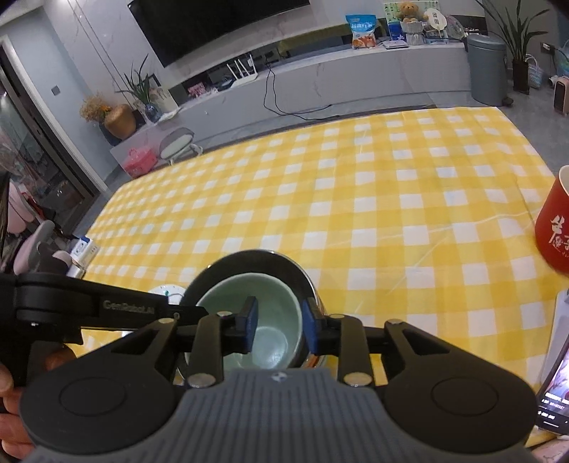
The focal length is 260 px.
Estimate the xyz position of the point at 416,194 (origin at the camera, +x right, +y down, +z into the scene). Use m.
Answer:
(0.181, -0.060, 0.316)

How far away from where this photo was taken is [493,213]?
0.818ft

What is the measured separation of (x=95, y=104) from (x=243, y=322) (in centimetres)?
277.1

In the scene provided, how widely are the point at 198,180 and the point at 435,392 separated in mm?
585

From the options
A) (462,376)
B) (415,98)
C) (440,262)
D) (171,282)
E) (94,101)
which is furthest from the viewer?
(94,101)

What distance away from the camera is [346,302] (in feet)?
0.863

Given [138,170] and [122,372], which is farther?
[138,170]

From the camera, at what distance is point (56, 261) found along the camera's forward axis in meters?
0.506

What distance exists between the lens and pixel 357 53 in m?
1.221

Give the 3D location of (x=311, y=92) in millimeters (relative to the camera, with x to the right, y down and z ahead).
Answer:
(192, -913, 1458)

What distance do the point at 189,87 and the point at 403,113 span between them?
1962 millimetres

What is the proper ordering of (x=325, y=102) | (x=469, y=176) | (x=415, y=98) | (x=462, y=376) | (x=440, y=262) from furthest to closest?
1. (x=325, y=102)
2. (x=415, y=98)
3. (x=469, y=176)
4. (x=440, y=262)
5. (x=462, y=376)

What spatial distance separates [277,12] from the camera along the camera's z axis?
1189mm

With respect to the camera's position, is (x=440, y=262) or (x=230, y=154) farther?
(x=230, y=154)

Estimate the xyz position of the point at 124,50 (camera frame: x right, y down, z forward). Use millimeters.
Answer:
(-1300, -1579, 1502)

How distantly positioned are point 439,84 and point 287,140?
1.341 m

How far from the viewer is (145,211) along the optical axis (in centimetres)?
58.0

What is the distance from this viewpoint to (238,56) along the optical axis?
1.540m

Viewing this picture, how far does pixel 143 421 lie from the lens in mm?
39

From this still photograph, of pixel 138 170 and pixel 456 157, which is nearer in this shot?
pixel 456 157

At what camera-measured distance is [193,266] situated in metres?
0.386

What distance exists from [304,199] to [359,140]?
0.551 feet

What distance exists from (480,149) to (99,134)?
117.00 inches
